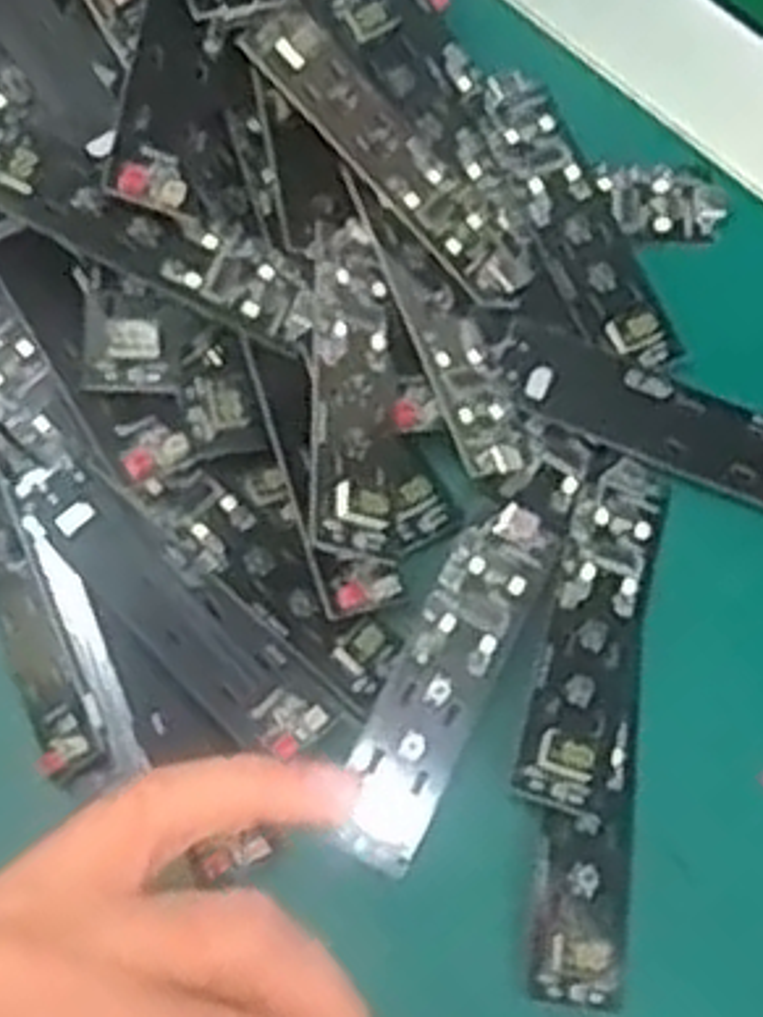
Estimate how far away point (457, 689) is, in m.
0.363
